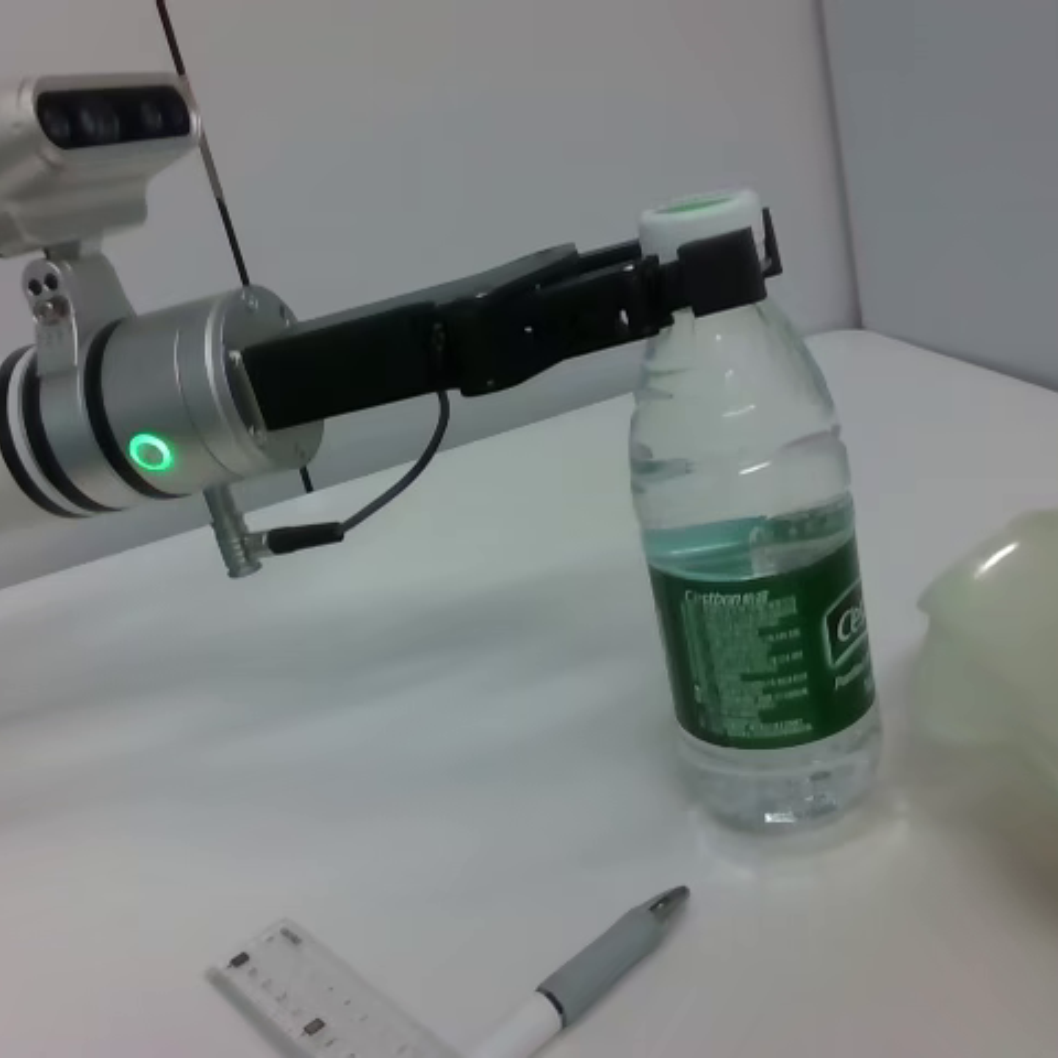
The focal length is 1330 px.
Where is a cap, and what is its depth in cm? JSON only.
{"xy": [695, 219], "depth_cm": 33.8}
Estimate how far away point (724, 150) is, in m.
0.79
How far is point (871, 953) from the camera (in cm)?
35.2
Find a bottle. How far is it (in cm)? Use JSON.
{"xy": [739, 463], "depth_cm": 35.3}
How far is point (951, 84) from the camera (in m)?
0.68
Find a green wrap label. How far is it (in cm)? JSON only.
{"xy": [768, 651], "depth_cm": 36.5}
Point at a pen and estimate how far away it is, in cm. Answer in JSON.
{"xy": [571, 990], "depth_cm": 35.0}
